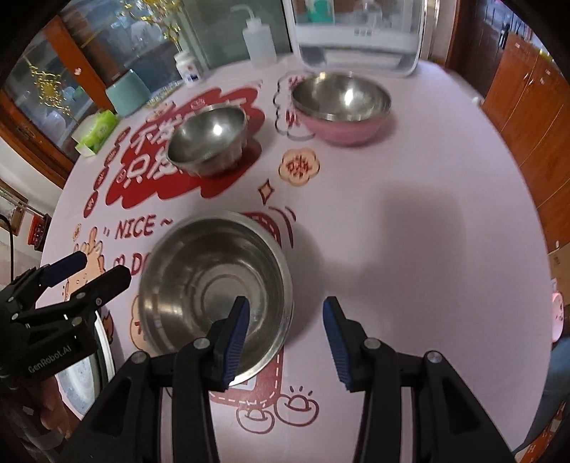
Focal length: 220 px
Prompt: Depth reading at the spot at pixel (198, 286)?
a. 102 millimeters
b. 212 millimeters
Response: b. 212 millimeters

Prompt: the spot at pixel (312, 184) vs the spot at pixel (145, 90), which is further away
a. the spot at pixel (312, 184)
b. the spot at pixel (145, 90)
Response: b. the spot at pixel (145, 90)

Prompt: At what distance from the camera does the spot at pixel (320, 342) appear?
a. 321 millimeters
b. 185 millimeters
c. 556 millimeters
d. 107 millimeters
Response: b. 185 millimeters

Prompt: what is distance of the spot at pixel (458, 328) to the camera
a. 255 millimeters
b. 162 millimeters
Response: b. 162 millimeters

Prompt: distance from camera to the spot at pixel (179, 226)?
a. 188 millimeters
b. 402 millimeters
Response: a. 188 millimeters

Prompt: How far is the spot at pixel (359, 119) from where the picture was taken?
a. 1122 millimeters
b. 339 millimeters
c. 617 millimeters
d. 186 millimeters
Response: d. 186 millimeters

